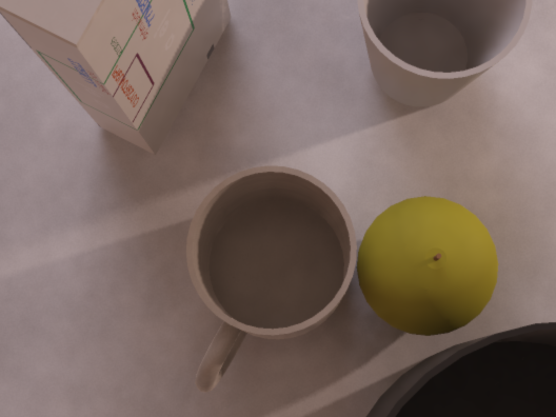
### distance camera the mug at (x=267, y=259)
Report lengths in centimeters. Answer in JSON.
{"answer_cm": 50.0}

### Can you tell if the box at (x=121, y=12) is closer to the camera than the cup at (x=440, y=5)? Answer in JSON.
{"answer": true}

### Let me know the depth of the spot at (x=282, y=301). Report lengths in centimeters. Answer in JSON.
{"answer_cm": 49.5}

### between the spot at (x=333, y=304) and the spot at (x=176, y=296) which is further from camera
Answer in JSON.
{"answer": "spot at (x=176, y=296)"}

